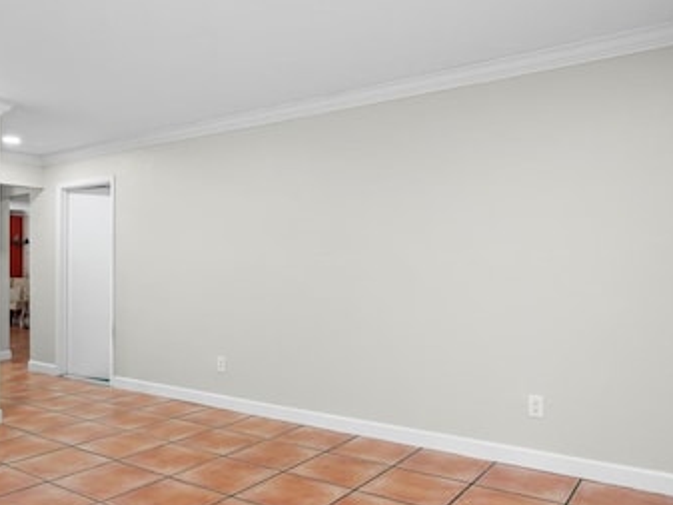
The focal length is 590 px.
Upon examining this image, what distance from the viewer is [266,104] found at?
16.0 feet

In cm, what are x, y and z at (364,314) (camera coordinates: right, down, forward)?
(19, 47, 451)

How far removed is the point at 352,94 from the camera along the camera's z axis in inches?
180

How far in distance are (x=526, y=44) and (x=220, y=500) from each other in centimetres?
318

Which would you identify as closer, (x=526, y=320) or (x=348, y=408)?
(x=526, y=320)

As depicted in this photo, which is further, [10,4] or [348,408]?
[348,408]

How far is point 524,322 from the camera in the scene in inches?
153

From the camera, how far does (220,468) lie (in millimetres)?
3685

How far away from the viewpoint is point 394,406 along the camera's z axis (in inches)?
172

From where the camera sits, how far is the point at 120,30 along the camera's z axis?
130 inches

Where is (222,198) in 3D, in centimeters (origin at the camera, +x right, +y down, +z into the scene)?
(-104, -49, 526)

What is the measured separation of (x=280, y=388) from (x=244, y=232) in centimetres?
137

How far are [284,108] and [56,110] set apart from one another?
1946 millimetres

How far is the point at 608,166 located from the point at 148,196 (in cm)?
401

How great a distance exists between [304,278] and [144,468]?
1918 millimetres

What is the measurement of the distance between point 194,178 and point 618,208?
347cm

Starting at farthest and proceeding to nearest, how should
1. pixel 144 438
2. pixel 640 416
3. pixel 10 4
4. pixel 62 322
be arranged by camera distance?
pixel 62 322 > pixel 144 438 > pixel 640 416 > pixel 10 4

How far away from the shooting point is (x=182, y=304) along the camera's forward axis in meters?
5.48

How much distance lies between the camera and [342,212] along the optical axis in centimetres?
464

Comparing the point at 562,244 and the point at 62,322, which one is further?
the point at 62,322

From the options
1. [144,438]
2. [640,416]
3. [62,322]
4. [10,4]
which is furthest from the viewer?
[62,322]

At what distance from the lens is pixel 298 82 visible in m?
4.34

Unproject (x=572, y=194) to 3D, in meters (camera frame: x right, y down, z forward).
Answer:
(1.40, -0.35, 3.78)
